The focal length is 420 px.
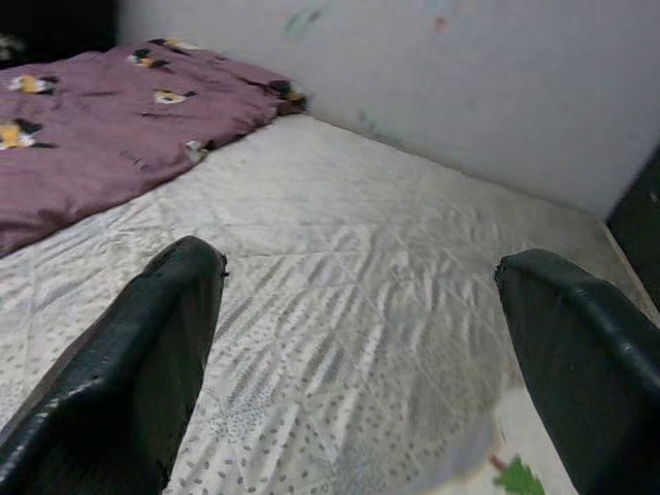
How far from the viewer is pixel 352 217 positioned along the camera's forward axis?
934 mm

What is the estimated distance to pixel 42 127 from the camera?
0.885 meters

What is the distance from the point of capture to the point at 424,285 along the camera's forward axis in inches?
31.17

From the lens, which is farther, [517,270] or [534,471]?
[534,471]

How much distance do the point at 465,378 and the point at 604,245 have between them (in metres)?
0.769

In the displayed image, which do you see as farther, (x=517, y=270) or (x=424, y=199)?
(x=424, y=199)

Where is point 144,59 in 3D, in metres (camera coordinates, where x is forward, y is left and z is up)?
(1.330, 0.579, 0.592)

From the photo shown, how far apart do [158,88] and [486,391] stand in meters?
1.137

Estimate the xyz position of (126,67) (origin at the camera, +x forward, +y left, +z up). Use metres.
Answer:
(1.264, 0.606, 0.538)

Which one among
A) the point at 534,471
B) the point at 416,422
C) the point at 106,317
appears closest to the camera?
the point at 106,317

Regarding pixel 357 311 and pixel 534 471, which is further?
pixel 357 311

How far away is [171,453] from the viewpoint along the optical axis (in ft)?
0.245

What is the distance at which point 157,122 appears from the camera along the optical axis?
102.6cm

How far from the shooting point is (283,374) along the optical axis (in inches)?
21.65

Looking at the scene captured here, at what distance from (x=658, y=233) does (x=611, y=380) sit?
121.9 centimetres

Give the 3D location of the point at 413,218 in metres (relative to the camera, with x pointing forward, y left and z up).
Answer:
(1.001, -0.203, 0.066)

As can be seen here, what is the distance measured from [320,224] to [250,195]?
166 mm

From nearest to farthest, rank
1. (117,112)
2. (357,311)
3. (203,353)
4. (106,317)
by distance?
(106,317), (203,353), (357,311), (117,112)

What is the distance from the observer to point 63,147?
0.836m

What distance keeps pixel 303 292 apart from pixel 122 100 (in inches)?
30.31

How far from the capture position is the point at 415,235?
93.5 centimetres

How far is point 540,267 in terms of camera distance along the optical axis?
0.086m

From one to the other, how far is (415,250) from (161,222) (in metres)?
0.502
